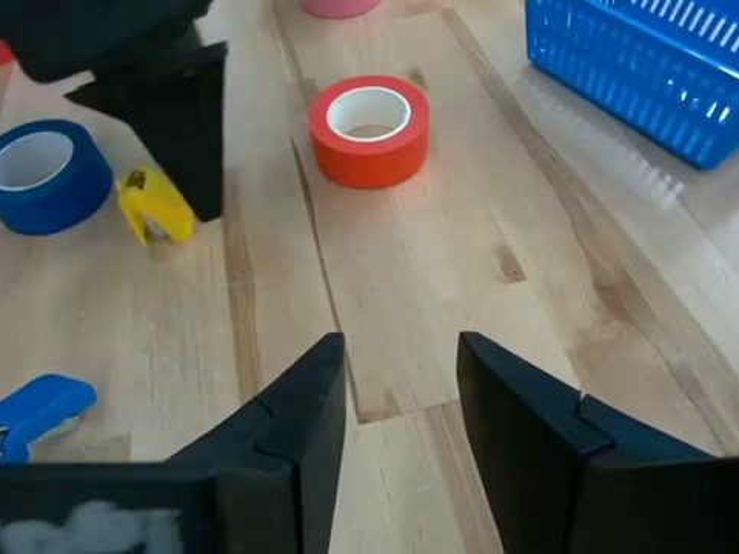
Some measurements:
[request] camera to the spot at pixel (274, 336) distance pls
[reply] 21.4 cm
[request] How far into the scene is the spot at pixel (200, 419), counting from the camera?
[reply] 19.5 cm
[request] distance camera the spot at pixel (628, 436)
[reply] 6.6 cm
